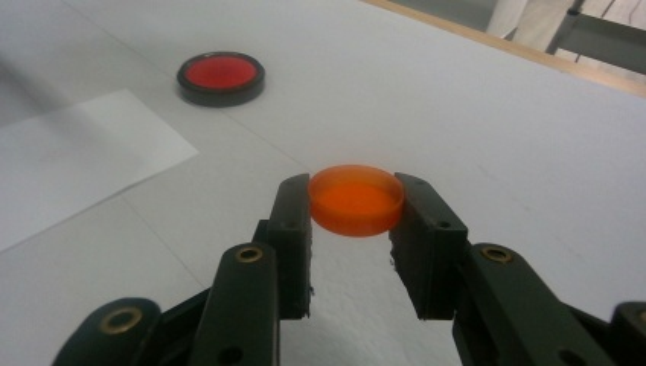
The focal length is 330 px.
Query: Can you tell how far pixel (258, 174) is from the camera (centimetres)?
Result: 20.4 cm.
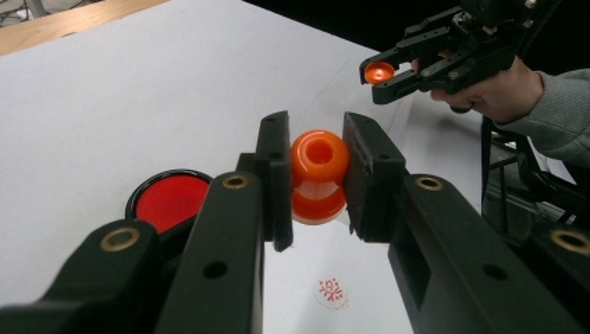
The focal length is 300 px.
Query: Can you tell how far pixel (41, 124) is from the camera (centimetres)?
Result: 25.6 cm.
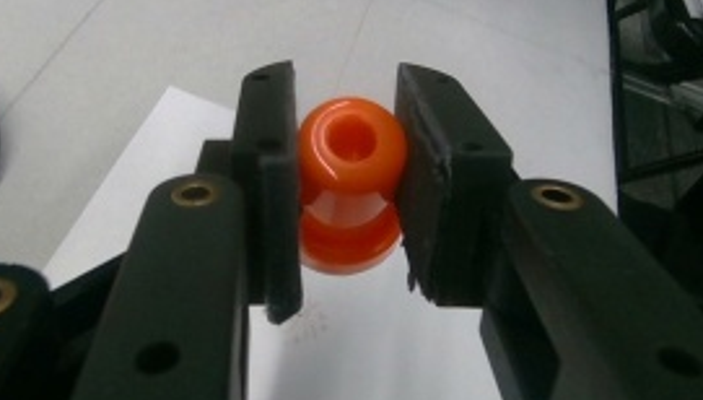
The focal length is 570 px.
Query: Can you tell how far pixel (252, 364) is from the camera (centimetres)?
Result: 14.4 cm.
